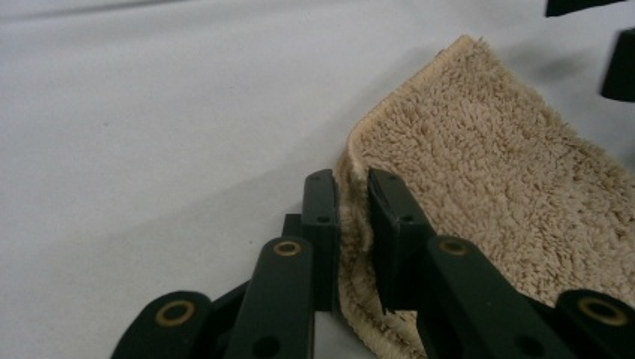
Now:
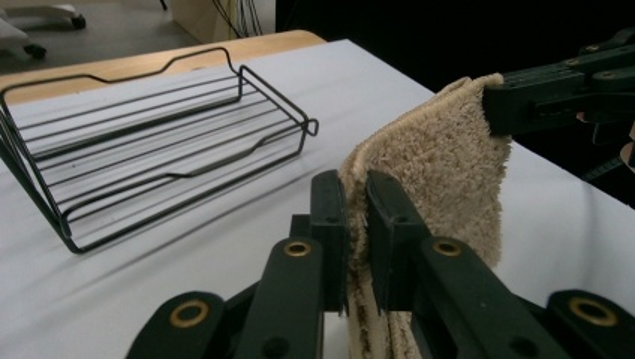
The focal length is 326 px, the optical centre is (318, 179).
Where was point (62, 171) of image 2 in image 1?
out of view
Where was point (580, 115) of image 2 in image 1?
moved
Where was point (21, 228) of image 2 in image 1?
out of view
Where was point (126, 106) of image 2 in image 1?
out of view
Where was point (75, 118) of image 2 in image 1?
out of view
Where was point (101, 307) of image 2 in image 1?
[43, 59]
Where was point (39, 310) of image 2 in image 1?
out of view
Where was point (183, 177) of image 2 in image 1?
out of view
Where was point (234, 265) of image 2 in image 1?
[279, 61]
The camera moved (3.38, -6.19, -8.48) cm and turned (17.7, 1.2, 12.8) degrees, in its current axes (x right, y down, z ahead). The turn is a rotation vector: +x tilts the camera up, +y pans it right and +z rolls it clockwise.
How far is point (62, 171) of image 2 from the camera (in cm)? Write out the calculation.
Same point in image 1: out of view, so can't triangulate
Depth by eye ≈ 25.9 cm
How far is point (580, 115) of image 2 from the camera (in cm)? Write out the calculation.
Same point in image 1: it moved, so can't triangulate
Depth by eye ≈ 14.6 cm
